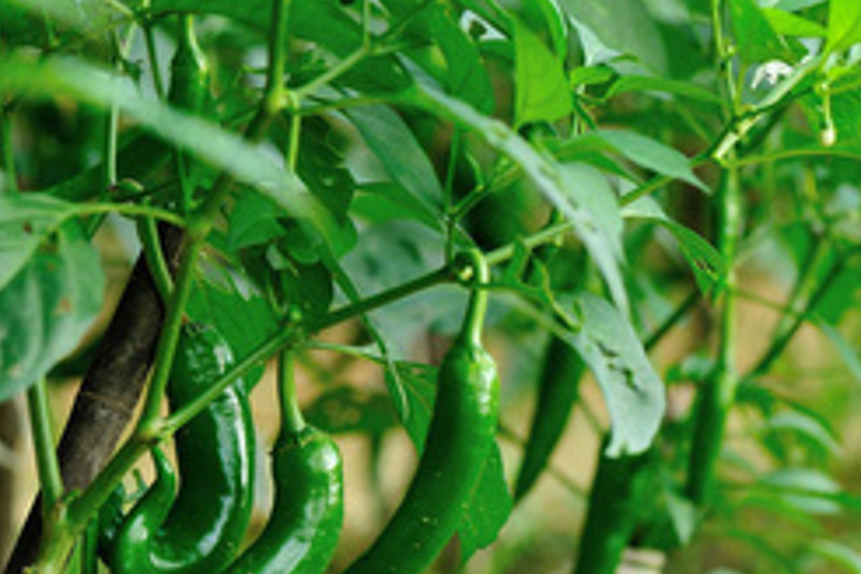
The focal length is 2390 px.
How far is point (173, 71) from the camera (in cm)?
67.8
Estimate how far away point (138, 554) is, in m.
0.684
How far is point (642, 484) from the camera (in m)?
0.853
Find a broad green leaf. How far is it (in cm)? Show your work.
Pixel: (169, 127)
Edges: (15, 64), (316, 208)
Apparent span = sqrt((316 - 15)**2 + (208 - 64)**2) = 334 px
Real span ~ 8.0 cm
Depth = focal length * real span / apparent span = 2390 * 8.0 / 334 = 57.2 cm
